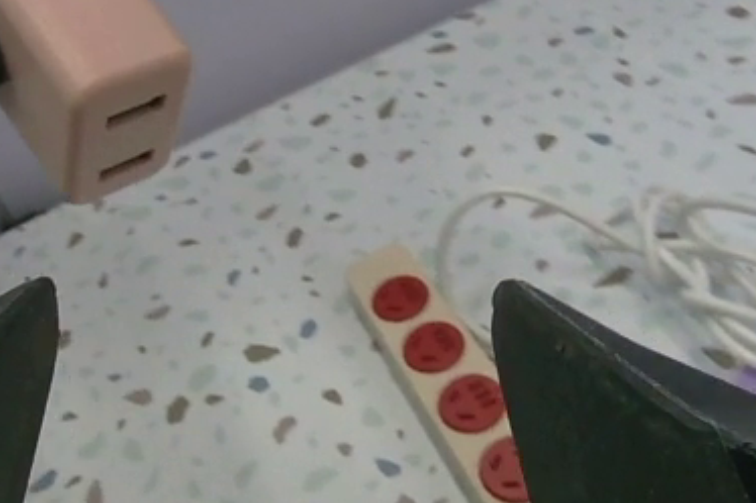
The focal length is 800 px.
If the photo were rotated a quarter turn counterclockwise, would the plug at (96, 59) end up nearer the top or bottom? bottom
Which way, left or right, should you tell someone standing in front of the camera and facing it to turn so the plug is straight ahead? right
